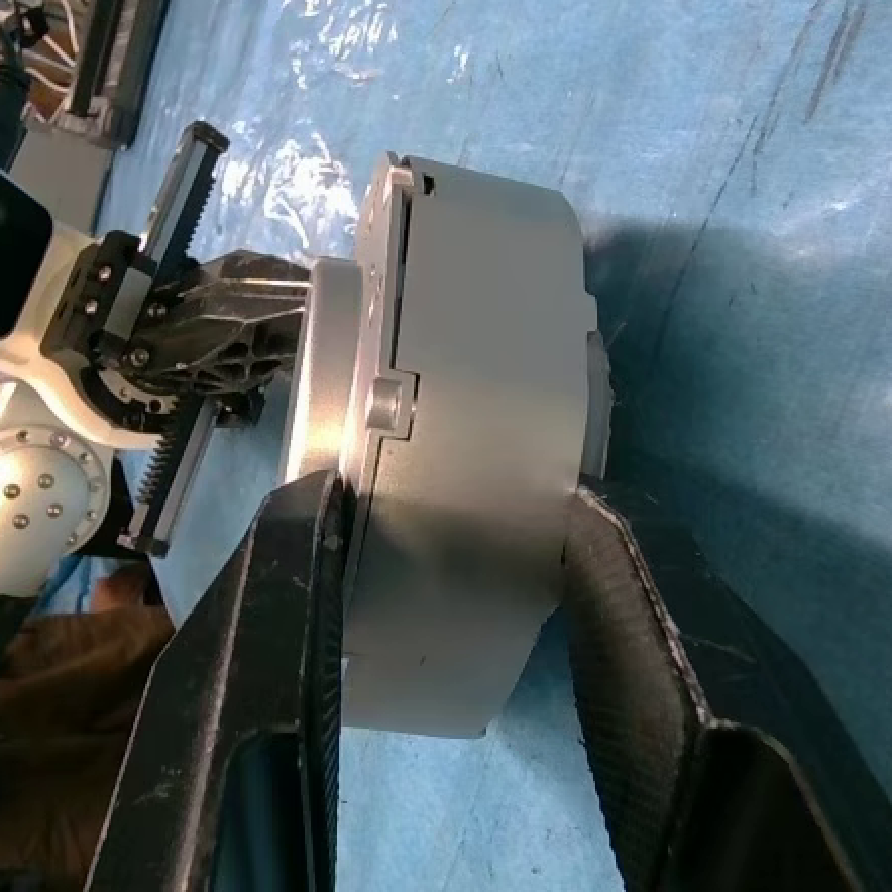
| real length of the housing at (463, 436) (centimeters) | 7.7 |
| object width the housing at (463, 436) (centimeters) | 3.1 |
